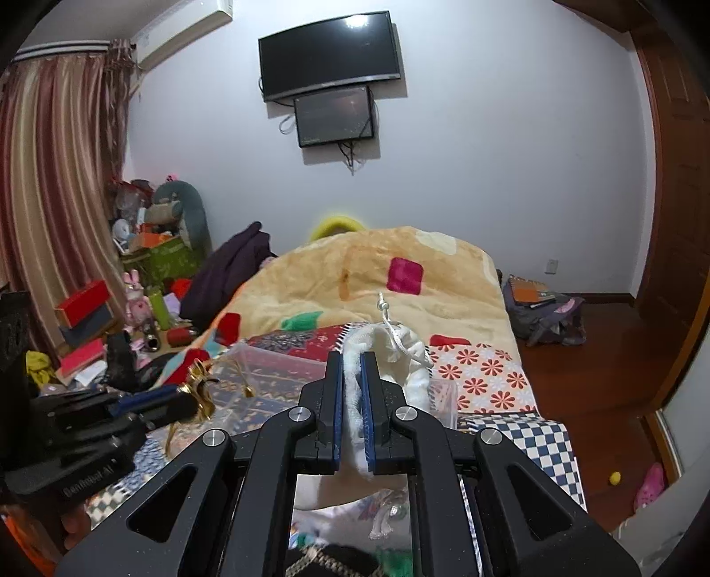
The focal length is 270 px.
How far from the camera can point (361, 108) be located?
111.1 cm

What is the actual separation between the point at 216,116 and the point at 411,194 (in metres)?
1.280

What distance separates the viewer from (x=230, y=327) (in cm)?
65.2

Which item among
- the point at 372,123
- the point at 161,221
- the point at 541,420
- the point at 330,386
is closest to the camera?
the point at 330,386

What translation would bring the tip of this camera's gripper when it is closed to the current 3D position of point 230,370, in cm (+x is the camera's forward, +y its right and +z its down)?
(17.0, -14.0, 5.4)

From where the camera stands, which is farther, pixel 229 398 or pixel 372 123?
pixel 372 123

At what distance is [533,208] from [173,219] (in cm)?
215.4

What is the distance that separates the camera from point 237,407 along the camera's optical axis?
30.3 centimetres

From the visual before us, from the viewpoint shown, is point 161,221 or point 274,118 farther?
point 161,221

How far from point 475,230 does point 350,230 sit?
69.3 centimetres

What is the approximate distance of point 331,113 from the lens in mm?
1148

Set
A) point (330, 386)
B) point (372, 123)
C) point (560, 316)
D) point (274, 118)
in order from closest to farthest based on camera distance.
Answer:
point (330, 386), point (560, 316), point (372, 123), point (274, 118)

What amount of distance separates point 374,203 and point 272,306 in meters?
0.954

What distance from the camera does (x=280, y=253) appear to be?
1.670 metres

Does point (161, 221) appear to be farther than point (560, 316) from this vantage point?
Yes

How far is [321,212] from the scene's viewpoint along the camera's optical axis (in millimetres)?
1493

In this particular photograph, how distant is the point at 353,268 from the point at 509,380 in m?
0.445

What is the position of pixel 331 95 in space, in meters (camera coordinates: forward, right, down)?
(1.101, -0.077, -0.989)

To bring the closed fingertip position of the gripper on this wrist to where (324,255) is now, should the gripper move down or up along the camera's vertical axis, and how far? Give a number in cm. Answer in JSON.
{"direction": "up", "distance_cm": 14.0}

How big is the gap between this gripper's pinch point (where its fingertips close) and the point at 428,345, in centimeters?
41.0

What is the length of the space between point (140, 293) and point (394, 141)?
4.556 ft

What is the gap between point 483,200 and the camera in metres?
1.270

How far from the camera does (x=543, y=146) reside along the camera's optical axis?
1026 millimetres

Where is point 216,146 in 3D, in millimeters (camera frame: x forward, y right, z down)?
(1393, -810, -924)

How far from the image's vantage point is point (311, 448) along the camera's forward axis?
6.9 centimetres

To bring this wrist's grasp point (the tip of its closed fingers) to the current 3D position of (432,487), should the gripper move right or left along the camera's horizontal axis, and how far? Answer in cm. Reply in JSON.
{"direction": "right", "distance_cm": 1.8}

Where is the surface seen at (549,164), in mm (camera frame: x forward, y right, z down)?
(1062, 1098, -706)
